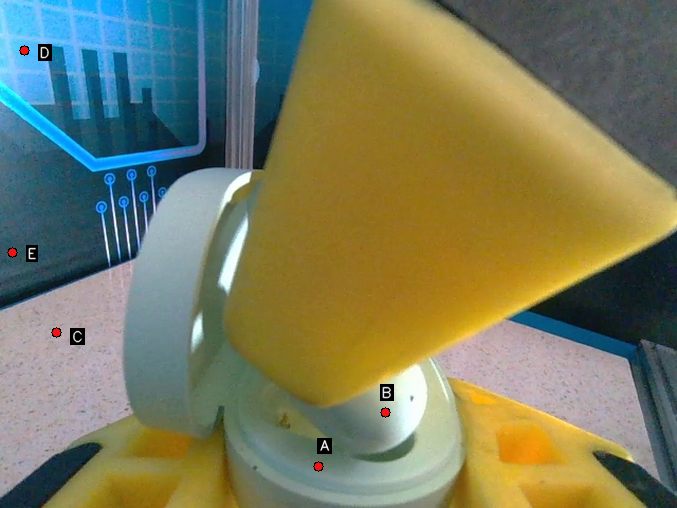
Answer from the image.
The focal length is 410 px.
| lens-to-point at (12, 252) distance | 51.0 centimetres |
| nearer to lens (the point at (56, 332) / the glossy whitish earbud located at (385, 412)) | The glossy whitish earbud located at (385, 412) |
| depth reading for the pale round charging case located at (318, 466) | 5.3 centimetres |
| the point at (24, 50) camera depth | 46.4 centimetres |
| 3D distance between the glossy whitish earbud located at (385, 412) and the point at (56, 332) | 53.3 centimetres |
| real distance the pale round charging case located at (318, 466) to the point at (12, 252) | 61.2 centimetres |
